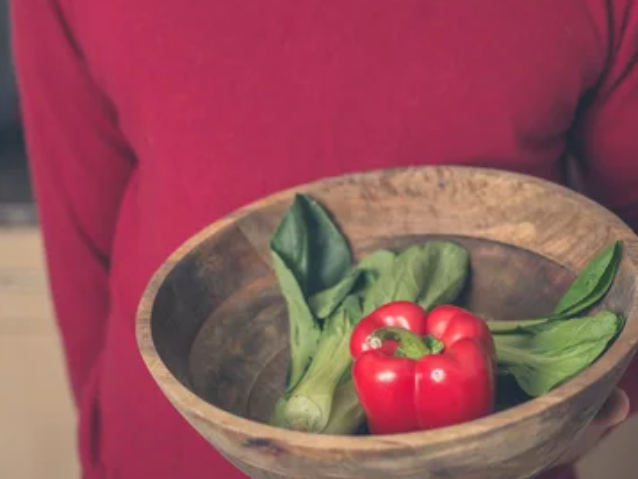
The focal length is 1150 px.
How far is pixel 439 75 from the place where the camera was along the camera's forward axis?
82 centimetres

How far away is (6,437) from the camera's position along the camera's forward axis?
6.17 feet

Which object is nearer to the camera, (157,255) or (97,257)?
(157,255)

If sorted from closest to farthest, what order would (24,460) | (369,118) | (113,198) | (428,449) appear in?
(428,449)
(369,118)
(113,198)
(24,460)

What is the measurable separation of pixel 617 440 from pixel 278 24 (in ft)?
4.24

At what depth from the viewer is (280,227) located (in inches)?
30.7

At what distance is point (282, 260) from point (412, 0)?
0.21 metres

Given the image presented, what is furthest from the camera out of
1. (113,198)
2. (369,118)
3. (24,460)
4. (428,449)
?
(24,460)

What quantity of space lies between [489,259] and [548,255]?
0.15 ft

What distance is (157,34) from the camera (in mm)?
841

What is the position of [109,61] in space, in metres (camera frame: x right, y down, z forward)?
(-0.16, -0.13, 0.86)

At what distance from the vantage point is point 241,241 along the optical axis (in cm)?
79

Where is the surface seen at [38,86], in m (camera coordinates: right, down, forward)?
(-0.23, -0.13, 0.94)

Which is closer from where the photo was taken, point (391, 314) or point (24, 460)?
point (391, 314)

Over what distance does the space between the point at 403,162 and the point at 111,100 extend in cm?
25

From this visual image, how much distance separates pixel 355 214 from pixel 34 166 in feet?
1.09

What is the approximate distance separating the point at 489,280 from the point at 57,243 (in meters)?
0.40

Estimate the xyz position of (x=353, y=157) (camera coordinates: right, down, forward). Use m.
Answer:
(0.03, -0.06, 0.83)

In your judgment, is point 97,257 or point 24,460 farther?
point 24,460

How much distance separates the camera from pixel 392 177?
797 mm

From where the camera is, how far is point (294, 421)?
0.68 m

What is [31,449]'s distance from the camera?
6.21 feet

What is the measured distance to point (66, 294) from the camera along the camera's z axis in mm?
1029
